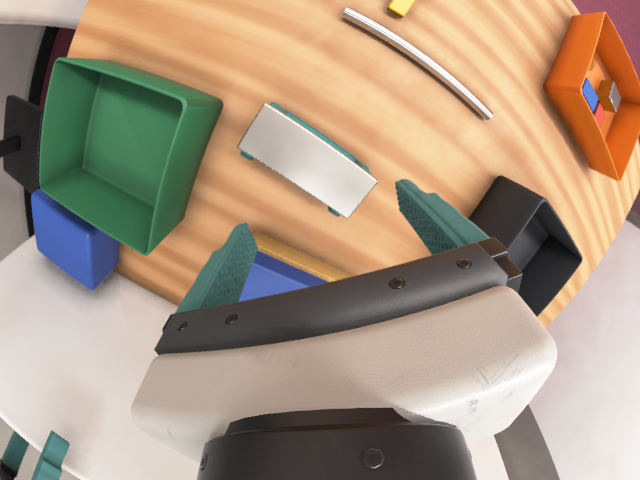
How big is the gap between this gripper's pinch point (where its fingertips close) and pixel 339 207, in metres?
0.069

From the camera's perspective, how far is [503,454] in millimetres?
1720

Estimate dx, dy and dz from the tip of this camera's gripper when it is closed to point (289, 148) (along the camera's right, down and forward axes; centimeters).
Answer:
(-3.0, -6.5, 3.7)

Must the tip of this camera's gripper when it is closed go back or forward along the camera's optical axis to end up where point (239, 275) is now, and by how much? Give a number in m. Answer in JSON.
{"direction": "back", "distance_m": 0.032}

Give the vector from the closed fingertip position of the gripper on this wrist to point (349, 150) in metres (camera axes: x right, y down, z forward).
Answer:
(0.033, -0.090, 0.110)

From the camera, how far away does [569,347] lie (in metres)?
1.186

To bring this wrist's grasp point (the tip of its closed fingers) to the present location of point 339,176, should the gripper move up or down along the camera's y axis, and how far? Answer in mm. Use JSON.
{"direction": "up", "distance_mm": 42}

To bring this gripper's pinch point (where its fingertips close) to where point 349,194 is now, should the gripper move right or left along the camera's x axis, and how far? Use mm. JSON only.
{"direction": "right", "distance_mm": 26}

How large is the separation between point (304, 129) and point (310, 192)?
0.197ft

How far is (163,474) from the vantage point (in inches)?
6.93

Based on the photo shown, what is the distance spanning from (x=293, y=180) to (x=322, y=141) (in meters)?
0.046

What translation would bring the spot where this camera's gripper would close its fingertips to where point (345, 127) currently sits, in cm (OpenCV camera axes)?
(2.8, -11.5, 9.7)

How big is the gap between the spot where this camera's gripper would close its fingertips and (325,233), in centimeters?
16.4

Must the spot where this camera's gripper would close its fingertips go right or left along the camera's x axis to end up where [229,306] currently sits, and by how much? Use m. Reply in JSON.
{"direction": "left", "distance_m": 0.032}

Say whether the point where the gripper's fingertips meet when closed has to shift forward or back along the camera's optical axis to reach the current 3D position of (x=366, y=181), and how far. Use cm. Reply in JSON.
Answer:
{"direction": "forward", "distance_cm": 5.3}

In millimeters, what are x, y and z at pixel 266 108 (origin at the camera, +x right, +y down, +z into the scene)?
(-47, -116, 203)

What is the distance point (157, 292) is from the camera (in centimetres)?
40.2

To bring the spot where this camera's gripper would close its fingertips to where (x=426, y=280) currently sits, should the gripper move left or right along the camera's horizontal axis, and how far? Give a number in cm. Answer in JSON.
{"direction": "right", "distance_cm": 2.6}

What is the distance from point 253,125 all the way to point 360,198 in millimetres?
122

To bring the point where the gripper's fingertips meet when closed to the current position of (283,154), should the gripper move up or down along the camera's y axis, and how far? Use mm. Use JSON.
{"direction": "up", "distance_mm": 61}
